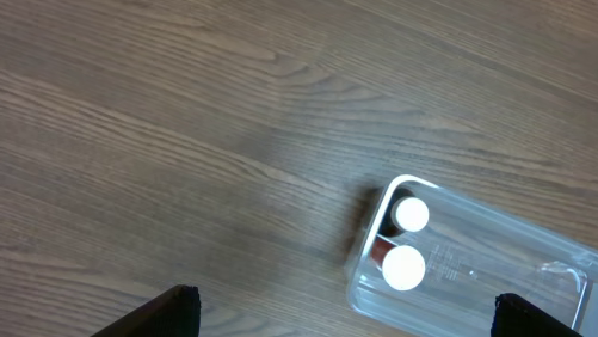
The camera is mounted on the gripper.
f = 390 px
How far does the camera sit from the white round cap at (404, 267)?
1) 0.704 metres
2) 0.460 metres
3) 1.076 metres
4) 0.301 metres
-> 4) 0.301 metres
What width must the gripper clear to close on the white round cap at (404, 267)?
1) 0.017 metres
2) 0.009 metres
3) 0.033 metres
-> 3) 0.033 metres
